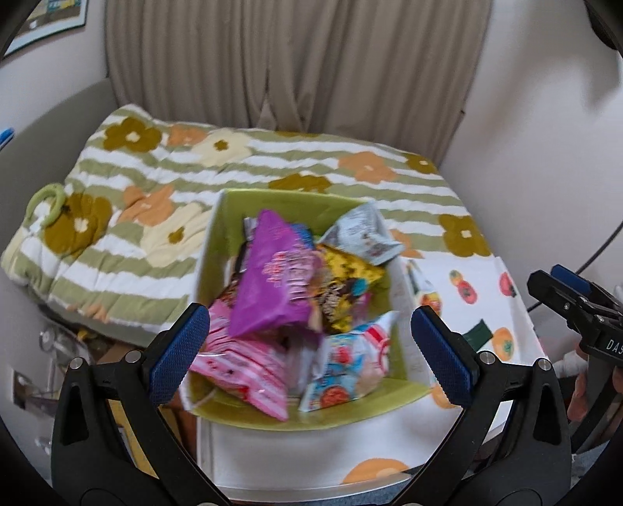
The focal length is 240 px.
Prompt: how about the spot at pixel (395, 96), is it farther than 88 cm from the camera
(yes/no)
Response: Yes.

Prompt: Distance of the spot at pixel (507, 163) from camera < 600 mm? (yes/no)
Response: No.

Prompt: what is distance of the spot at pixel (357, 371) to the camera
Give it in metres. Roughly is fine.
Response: 0.23 m.

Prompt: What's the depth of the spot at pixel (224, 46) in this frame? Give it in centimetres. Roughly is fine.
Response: 91 cm.

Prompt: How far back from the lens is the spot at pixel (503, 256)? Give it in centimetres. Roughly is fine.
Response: 90 cm.

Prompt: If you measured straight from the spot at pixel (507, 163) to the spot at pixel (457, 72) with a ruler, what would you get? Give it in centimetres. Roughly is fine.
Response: 64 cm.

